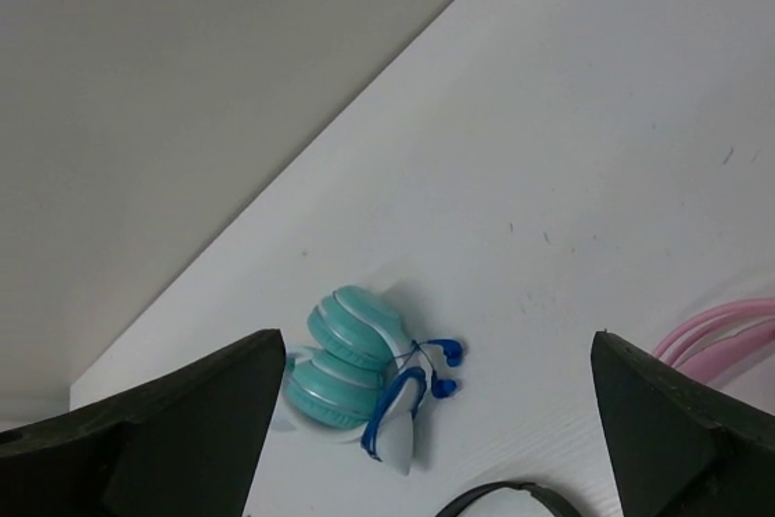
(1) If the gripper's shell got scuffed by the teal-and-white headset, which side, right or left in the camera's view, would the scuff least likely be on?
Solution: right
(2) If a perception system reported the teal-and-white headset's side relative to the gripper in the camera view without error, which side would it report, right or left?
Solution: left
